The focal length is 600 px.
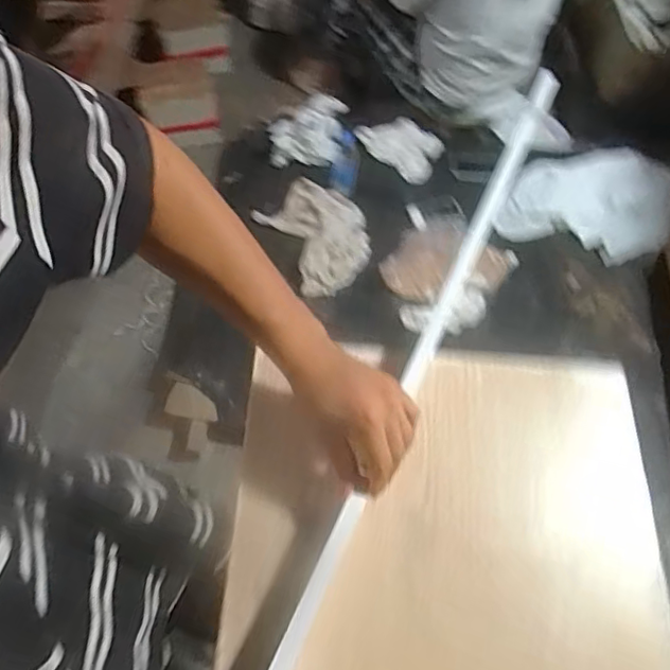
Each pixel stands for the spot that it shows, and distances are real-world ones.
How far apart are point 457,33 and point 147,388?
1.184 m

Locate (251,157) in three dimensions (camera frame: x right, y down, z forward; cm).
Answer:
(-25.8, -54.8, 183.6)

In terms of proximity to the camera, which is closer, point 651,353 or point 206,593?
point 206,593

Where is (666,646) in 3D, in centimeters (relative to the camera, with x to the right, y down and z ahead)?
(27.9, 26.2, 53.6)

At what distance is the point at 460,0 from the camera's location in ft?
4.704

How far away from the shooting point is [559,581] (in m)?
0.582

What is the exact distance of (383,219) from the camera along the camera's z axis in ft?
5.686

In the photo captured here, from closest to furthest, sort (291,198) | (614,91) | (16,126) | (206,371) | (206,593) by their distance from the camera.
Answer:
(16,126)
(206,593)
(206,371)
(291,198)
(614,91)

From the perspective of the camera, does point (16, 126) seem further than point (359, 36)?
No

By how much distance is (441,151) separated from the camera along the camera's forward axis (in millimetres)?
1797

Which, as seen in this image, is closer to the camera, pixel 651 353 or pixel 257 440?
pixel 257 440

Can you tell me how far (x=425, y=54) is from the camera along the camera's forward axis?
5.222 ft

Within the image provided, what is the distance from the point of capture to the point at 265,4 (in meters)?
1.993

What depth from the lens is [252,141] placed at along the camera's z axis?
1840 millimetres

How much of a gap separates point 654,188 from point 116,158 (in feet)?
5.579

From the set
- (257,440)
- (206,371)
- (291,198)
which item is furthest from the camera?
(291,198)

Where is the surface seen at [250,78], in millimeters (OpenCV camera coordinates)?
(-274, -830, 1918)

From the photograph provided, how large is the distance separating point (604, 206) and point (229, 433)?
1.180m

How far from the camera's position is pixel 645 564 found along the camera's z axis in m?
0.574

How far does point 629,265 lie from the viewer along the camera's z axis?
1.645m

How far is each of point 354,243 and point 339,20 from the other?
0.678 meters

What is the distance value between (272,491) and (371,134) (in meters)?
1.433

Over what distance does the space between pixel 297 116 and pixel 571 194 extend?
824 millimetres
